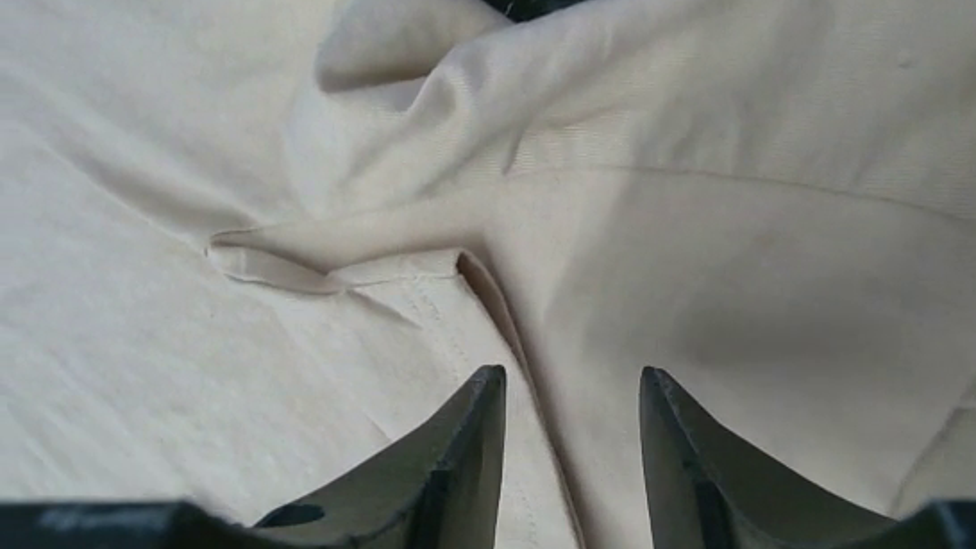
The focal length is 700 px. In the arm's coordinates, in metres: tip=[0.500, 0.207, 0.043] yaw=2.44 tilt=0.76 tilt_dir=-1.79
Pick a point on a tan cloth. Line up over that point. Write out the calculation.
Tan cloth: at (824, 181)
Going straight down, the gripper lands at: (613, 347)
Gap right in the image ≈ 0.047 m
Gap up in the image ≈ 0.042 m
Image right, in the arm's axes = (cos(yaw), sin(yaw)) = (cos(2.44), sin(2.44)) = (-0.764, 0.645)
Image up, in the arm's axes = (-sin(yaw), cos(yaw)) = (-0.645, -0.764)
Move = gap right · image right + gap up · image up = 0.047 · (-0.764, 0.645) + 0.042 · (-0.645, -0.764) = (-0.063, -0.002) m
Goal = tip + move = (0.500, 0.207) + (-0.063, -0.002) = (0.437, 0.205) m
Distance to move = √((-0.063)² + (-0.002)²) = 0.063 m
Already lined up (within 0.02 m)? 0.063 ≥ 0.02, so no
